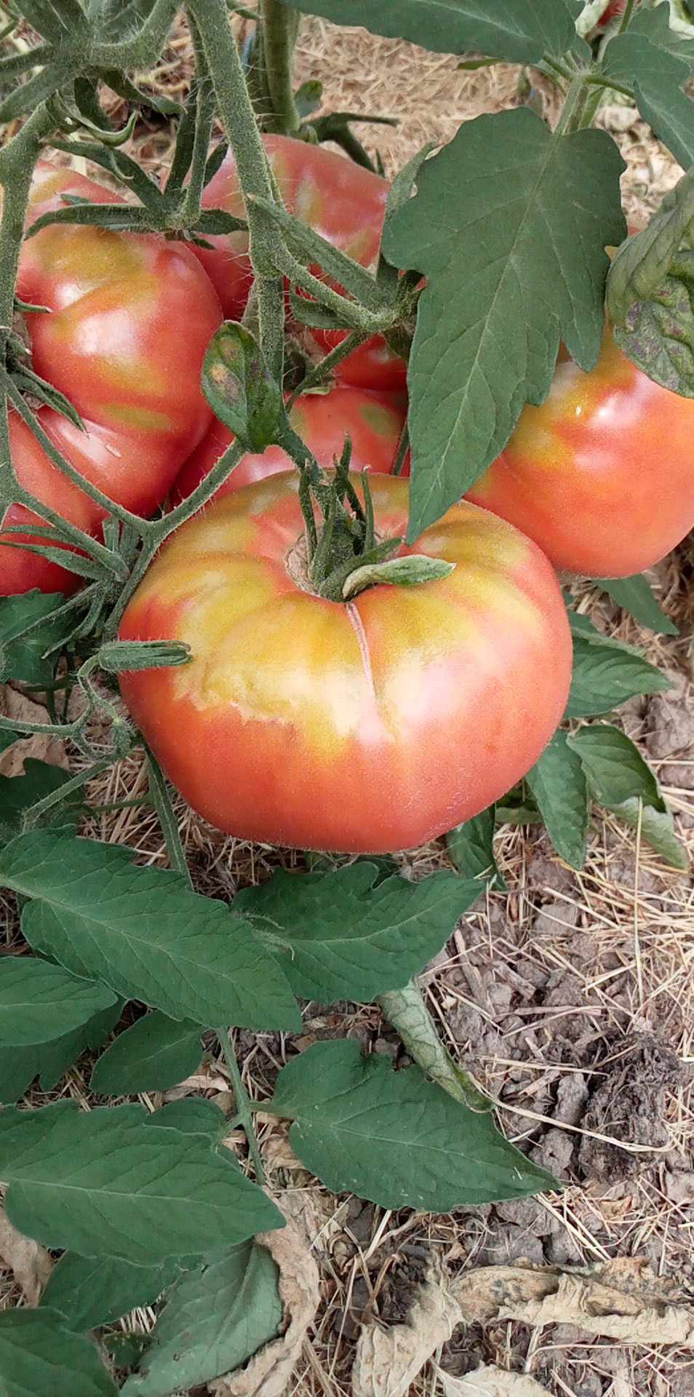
The Euclidean distance from the tomato at (346,677) to the tomato leaf at (500,288) measures 9.3 centimetres.
Along its longest axis, the tomato leaf at (500,288) measures 9.8 centimetres.
A grasp on the tomato at (346,677) requires a jaw opening of about 10.3 centimetres.
The span of the tomato leaf at (500,288) from edge to edge is 5.0 centimetres.
